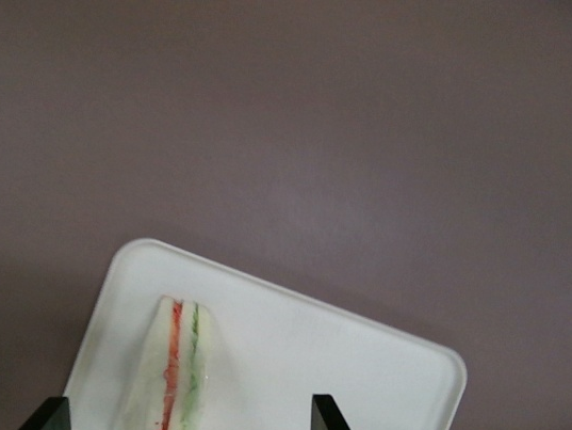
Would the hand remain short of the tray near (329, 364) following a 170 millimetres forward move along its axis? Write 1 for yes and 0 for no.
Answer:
1
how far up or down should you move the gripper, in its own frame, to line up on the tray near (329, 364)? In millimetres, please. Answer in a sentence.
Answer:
Shift 93 millimetres down.
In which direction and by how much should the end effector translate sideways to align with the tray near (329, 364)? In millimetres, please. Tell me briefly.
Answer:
Maybe 97 millimetres to the right.
